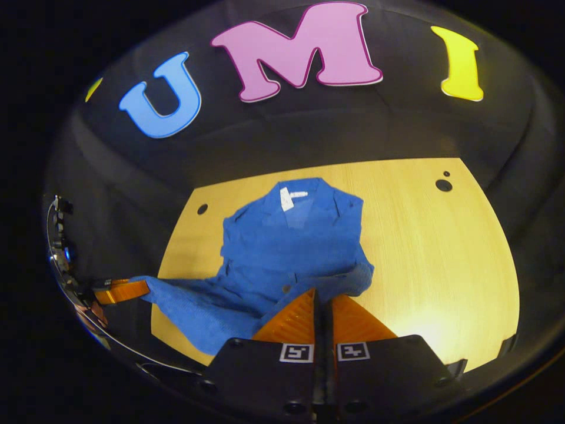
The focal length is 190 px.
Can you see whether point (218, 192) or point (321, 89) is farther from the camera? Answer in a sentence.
Out of point (218, 192) and point (321, 89), the one further from the camera is point (218, 192).
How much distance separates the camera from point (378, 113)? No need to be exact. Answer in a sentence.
Seen from the camera, point (378, 113) lies at a depth of 38 centimetres.
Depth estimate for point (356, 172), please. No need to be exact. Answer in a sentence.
The distance from the camera to point (356, 172) is 56 centimetres.
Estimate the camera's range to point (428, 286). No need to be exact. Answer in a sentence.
Seen from the camera, point (428, 286) lies at a depth of 27 centimetres.
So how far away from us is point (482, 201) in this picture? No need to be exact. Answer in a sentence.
Point (482, 201) lies at roughly 31 centimetres from the camera.
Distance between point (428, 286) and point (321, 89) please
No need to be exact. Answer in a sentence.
Point (428, 286) and point (321, 89) are 56 centimetres apart.
